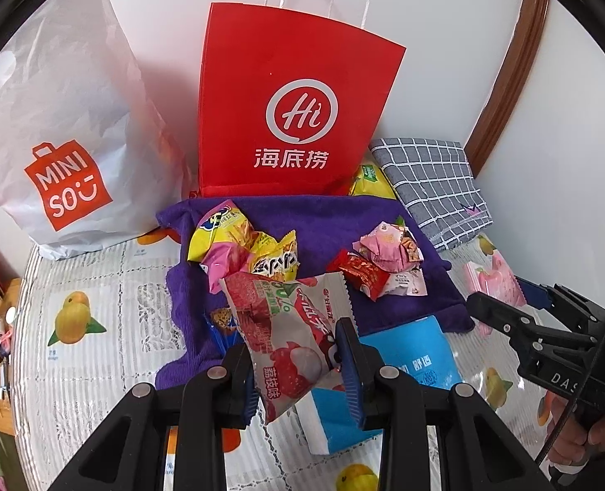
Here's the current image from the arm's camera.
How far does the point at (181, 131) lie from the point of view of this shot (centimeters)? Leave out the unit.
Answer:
32.4
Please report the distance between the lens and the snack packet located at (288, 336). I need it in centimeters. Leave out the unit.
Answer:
9.9
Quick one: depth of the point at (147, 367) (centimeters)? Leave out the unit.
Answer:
18.7
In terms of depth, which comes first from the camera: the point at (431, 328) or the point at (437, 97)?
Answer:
point at (431, 328)
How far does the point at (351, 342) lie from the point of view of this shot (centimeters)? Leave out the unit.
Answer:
9.6
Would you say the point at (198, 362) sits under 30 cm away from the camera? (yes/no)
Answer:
Yes.
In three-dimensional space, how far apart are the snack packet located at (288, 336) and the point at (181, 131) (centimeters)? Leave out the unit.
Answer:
35.3
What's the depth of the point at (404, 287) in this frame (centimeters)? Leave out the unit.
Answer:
29.4
